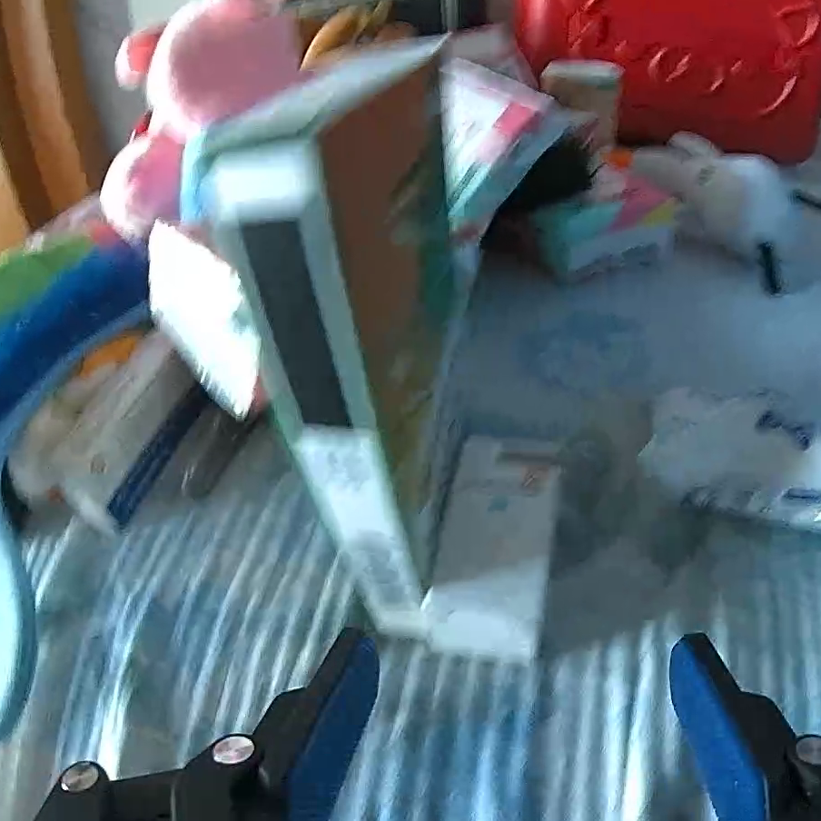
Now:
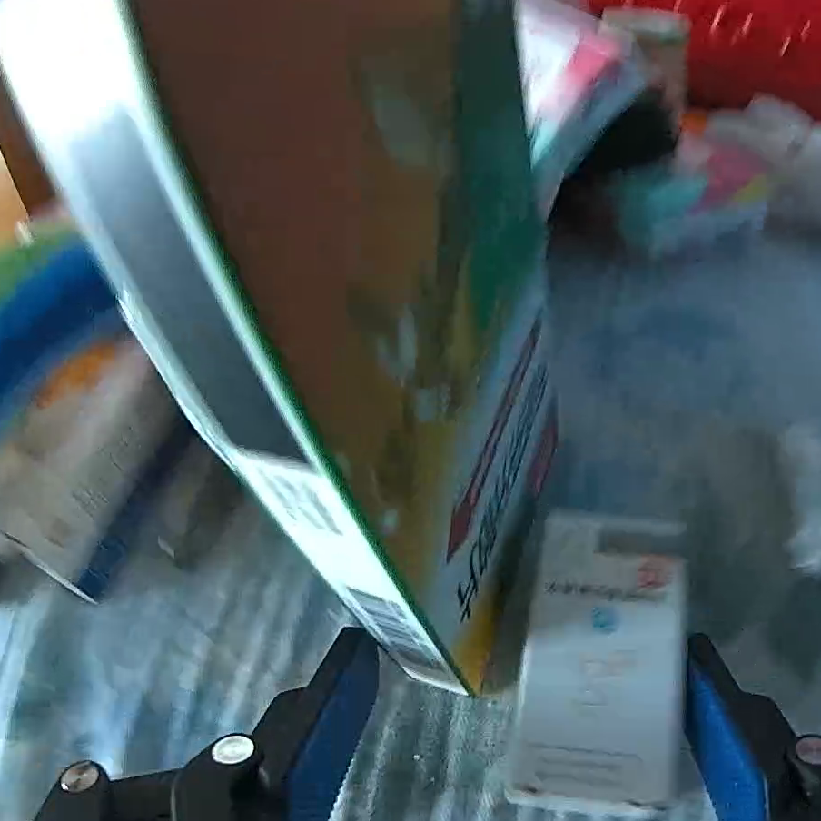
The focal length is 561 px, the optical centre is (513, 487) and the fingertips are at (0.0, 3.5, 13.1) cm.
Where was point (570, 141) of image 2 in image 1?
[497, 180]
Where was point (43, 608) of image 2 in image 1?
[72, 540]
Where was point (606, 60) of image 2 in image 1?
[529, 118]
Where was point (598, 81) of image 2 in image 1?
[521, 136]
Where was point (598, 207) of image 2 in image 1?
[526, 233]
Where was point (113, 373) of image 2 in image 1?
[146, 350]
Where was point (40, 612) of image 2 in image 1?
[69, 543]
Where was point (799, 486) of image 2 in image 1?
[670, 433]
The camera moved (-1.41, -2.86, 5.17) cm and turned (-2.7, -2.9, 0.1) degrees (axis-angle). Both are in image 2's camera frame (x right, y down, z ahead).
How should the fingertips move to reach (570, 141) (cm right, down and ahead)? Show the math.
Same point in image 1: (497, 180)
Lens distortion: too large to triangulate
Depth by eye ≈ 16.9 cm
Right of the camera ≈ 2.0 cm
Down from the camera ≈ -12.1 cm
Offset = (right, down, depth) − fingertips = (2.0, -12.1, 16.9) − (0.0, 3.5, 13.1) = (2.0, -15.6, 3.8) cm
Would closing now pinch that exact spot? no
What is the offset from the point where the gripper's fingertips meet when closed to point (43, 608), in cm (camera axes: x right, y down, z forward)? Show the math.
Same point in image 1: (72, 540)
Lens distortion: too large to triangulate
Depth by eye ≈ 14.1 cm
Right of the camera ≈ -16.5 cm
Down from the camera ≈ 4.3 cm
Offset = (right, down, depth) − fingertips = (-16.5, 4.3, 14.1) − (0.0, 3.5, 13.1) = (-16.5, 0.8, 1.0) cm
Would closing now pinch that exact spot? no
